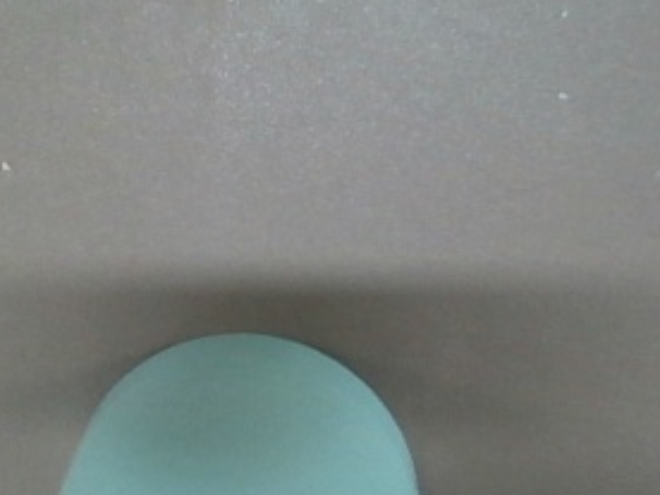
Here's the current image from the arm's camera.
How far off is the surface at column 503, row 8 from whoever took this picture? Roughly 189 mm.
Check: the surface at column 390, row 77 nearer than 400 mm to camera? Yes.
From this vantage point, how far off is the surface at column 498, row 324? Roughly 193 mm.
In the actual world, the surface at column 51, row 257 is how far from the surface at column 498, row 324? Roughly 94 mm.
Need depth of the surface at column 94, row 278 from the camera. Roughly 192 mm.
Tell me the distance from the viewpoint to the surface at column 51, row 257. Roughly 192 mm.
Is the surface at column 3, row 96 at less than 100 mm from the camera? No.
Estimate how far from the lens the surface at column 467, row 197 is. Roughly 191 mm.
